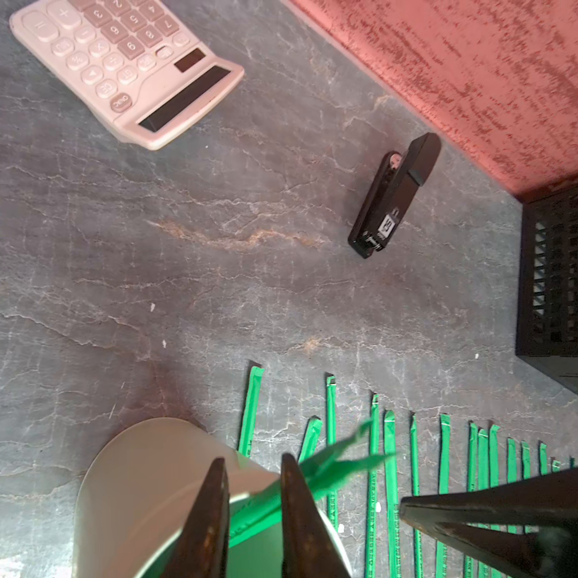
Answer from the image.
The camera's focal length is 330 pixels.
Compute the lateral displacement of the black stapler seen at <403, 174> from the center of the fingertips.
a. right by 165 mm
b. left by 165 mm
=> a
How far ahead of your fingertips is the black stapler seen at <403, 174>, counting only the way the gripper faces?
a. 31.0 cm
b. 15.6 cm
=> a
